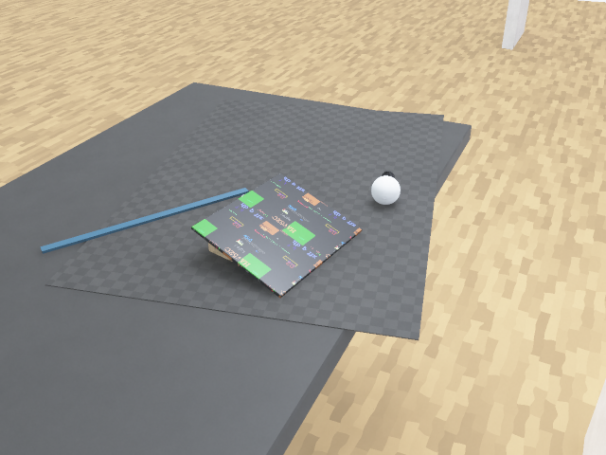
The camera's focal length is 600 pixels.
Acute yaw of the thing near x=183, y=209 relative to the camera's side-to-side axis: 30 degrees
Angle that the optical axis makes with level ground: 33 degrees
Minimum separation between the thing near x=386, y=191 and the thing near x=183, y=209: 16.3 cm
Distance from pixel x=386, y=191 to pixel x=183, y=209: 25.8 cm
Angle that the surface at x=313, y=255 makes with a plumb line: 73 degrees
